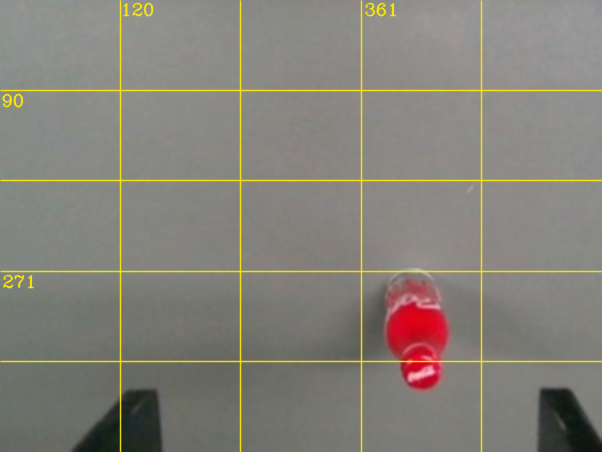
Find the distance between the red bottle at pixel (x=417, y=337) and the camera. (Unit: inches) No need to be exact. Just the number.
21
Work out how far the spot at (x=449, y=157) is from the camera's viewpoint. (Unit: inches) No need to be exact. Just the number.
24
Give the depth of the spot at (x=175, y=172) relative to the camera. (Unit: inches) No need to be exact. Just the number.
25
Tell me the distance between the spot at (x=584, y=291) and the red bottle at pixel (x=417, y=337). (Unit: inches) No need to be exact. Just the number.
8
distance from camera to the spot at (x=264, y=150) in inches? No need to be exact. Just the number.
25
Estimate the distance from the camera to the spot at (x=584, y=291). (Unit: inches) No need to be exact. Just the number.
24
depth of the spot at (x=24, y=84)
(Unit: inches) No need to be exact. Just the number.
25
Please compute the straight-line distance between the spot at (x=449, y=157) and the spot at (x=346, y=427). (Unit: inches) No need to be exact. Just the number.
11
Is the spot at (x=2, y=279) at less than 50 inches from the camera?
yes
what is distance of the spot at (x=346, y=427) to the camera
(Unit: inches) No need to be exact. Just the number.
27
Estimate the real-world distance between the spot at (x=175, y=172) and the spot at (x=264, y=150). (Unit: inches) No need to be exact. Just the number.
3
